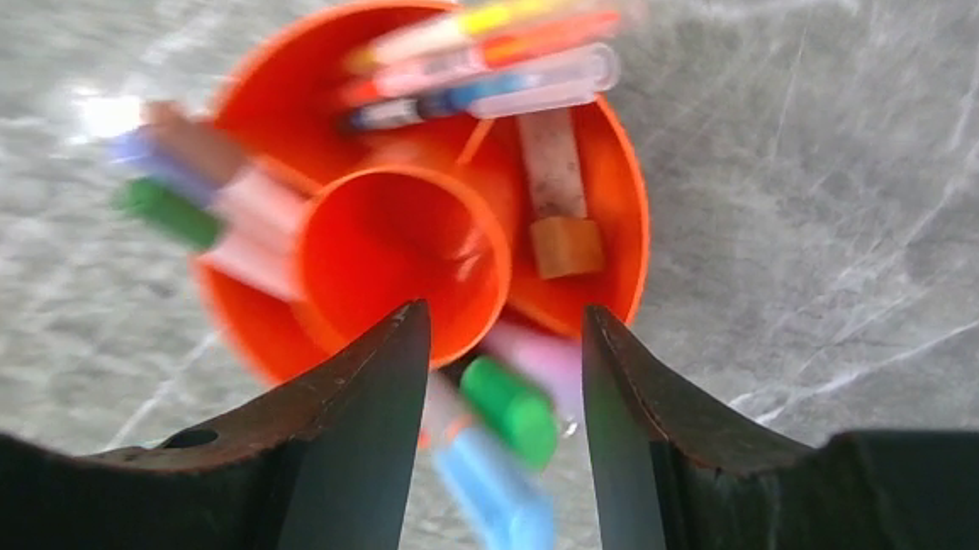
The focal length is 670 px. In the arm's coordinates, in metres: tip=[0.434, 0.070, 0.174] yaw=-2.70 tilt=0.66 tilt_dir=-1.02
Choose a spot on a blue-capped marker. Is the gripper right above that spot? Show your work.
Blue-capped marker: pixel (509, 513)
Where the gripper would land: (537, 223)
Error right in the picture ≈ 0.000 m
Error up in the picture ≈ -0.062 m
Picture right, in the arm's axes = (cos(yaw), sin(yaw)) = (cos(-2.70), sin(-2.70)) = (-0.904, -0.427)
Picture up, in the arm's axes = (-sin(yaw), cos(yaw)) = (0.427, -0.904)
Move = error right × picture right + error up × picture up = 0.000 × (-0.904, -0.427) + (-0.062) × (0.427, -0.904) = (-0.026, 0.056) m
Goal = tip + move = (0.434, 0.070) + (-0.026, 0.056) = (0.408, 0.126) m
Distance to move = √((-0.026)² + 0.056²) = 0.062 m
Lined up (within 0.02 m)? 0.062 ≥ 0.02, so no
